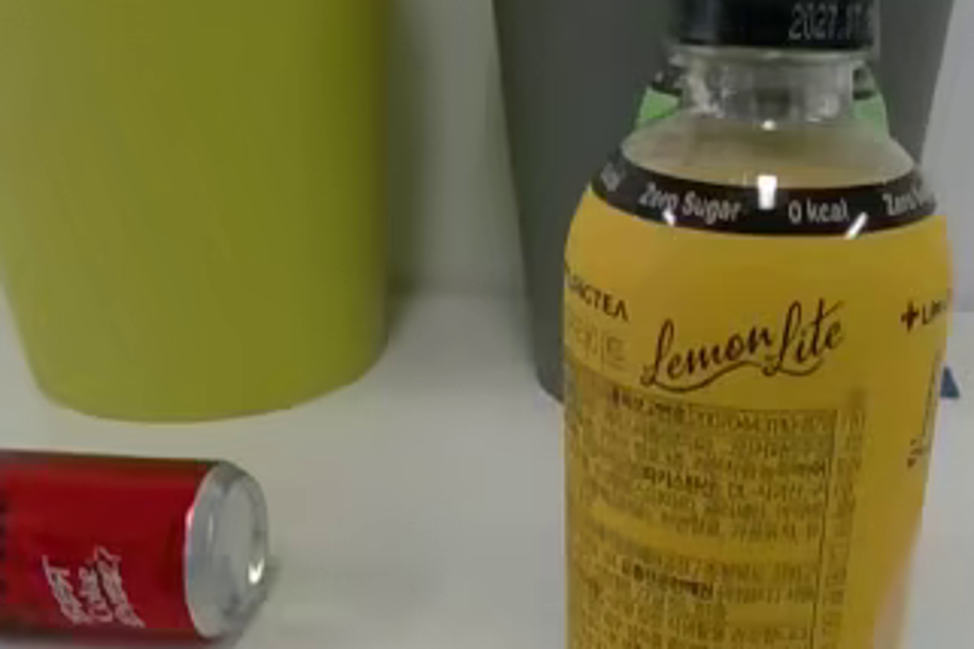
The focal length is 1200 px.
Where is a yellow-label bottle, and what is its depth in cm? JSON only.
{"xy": [741, 547], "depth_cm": 18.5}
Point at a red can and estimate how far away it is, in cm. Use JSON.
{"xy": [92, 541], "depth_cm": 33.5}
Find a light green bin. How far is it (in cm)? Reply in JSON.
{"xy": [162, 95], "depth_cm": 43.5}
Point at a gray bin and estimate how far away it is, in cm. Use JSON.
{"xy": [587, 65], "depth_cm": 43.2}
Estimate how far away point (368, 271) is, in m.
0.54
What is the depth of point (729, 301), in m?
0.17
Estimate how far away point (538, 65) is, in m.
0.45
